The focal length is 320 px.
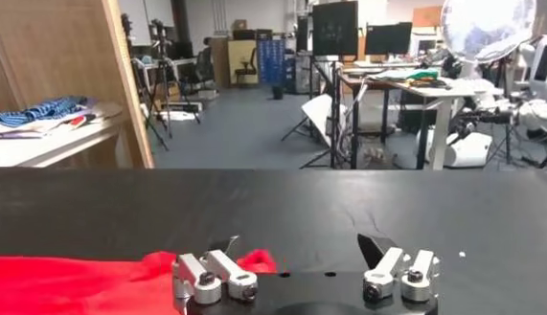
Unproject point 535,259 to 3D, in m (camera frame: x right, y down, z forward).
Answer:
(0.289, 0.113, 0.329)

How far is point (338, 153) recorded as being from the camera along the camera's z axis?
8.085 feet

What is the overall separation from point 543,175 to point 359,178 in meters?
0.311

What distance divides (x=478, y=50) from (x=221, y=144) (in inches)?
104.84

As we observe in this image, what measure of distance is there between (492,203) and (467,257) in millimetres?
150

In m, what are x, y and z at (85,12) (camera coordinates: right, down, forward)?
(-0.772, -0.594, 1.336)

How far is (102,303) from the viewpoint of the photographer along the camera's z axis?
27.5 cm

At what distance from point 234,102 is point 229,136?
81.00 inches

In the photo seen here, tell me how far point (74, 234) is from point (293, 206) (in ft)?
1.003

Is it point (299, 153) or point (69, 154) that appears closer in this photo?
point (69, 154)

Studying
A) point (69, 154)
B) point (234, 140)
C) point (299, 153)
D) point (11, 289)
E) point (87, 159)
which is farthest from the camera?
point (234, 140)

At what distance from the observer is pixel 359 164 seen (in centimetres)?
263.6

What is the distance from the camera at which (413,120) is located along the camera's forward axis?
362.1 cm

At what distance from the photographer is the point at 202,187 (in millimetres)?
549

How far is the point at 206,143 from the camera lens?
140.21 inches

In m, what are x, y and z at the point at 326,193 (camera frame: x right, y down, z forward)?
(0.084, 0.058, 0.500)

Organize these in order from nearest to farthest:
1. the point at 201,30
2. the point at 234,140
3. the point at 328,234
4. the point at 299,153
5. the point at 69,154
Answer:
the point at 328,234, the point at 69,154, the point at 299,153, the point at 234,140, the point at 201,30

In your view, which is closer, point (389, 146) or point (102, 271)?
point (102, 271)

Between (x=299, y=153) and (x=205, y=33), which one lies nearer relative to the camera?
(x=299, y=153)

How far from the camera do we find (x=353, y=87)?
209.9 cm

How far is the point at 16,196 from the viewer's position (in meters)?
0.552

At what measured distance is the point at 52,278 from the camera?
1.023ft

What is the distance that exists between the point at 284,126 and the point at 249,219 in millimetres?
3585
